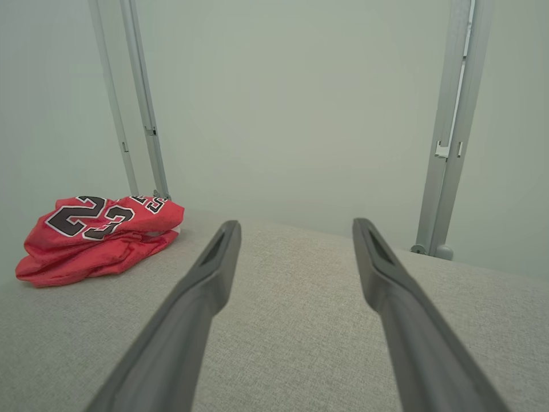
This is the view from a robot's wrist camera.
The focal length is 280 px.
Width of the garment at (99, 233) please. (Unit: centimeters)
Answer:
Approximately 12.3 cm.
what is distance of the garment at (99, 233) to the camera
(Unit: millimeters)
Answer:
About 404 mm.
